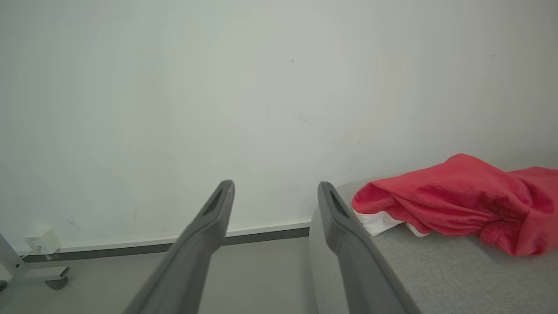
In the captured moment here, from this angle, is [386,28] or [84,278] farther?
[84,278]

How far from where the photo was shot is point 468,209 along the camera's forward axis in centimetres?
22.1

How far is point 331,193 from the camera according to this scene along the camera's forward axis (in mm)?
97

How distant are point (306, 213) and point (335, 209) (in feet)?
2.270

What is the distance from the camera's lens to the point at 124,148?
65.4 centimetres

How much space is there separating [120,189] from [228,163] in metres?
0.390

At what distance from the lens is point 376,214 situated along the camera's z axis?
296 mm

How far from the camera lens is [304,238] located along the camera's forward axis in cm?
79.5

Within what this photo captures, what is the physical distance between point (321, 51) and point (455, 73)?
37.8 cm

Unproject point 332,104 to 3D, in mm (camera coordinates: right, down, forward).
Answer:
(159, -200, 599)

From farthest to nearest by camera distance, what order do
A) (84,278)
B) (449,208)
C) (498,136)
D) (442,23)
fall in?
(84,278) → (498,136) → (442,23) → (449,208)

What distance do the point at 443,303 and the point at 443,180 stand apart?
126mm

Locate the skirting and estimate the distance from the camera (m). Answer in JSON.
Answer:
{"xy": [261, 233], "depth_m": 0.793}

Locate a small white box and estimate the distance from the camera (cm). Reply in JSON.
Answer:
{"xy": [41, 240], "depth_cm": 75.6}

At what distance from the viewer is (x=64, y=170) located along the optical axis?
26.99 inches

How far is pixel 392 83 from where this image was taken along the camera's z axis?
0.572 meters

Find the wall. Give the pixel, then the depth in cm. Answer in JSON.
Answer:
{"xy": [261, 87], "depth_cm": 58.1}

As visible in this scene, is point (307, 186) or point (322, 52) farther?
point (307, 186)

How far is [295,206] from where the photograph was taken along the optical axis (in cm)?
74.9

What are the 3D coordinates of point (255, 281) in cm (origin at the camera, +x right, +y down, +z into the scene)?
(-6.6, 33.6, 66.3)
